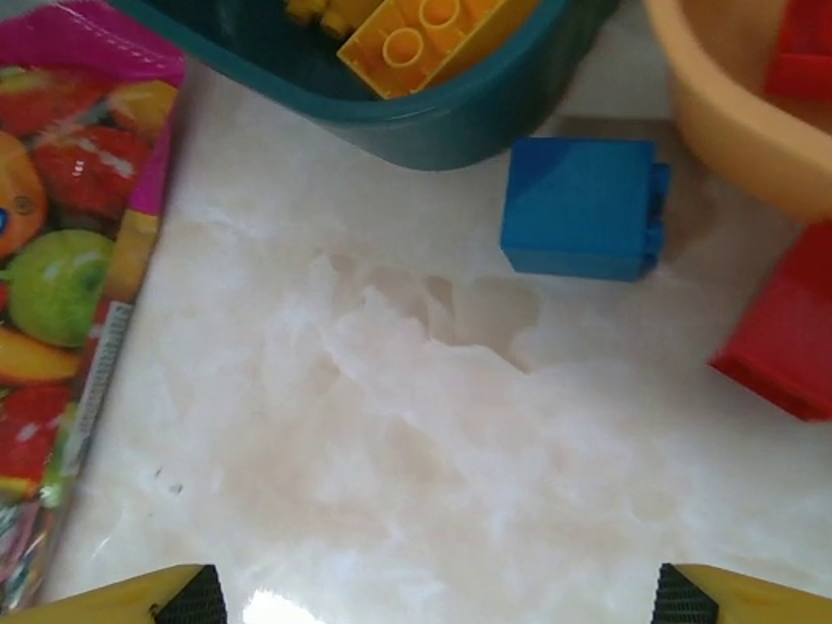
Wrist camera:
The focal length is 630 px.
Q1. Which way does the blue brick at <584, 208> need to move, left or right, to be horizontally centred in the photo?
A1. left

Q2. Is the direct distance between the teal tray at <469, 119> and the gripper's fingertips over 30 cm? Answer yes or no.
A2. No

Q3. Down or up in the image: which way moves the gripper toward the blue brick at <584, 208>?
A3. up

